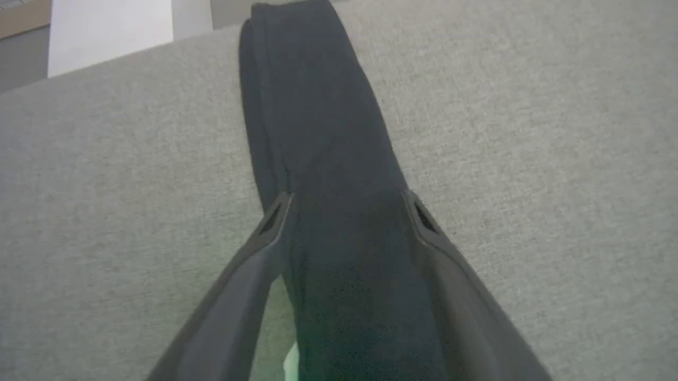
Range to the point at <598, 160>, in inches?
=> About 4.9 inches.
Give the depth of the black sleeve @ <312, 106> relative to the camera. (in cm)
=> About 15.0 centimeters.
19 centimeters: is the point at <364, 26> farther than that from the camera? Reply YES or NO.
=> NO.
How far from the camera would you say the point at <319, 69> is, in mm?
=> About 154 millimeters.
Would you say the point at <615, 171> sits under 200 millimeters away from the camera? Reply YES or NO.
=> YES.
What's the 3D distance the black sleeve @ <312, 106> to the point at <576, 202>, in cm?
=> About 14.3 centimeters.
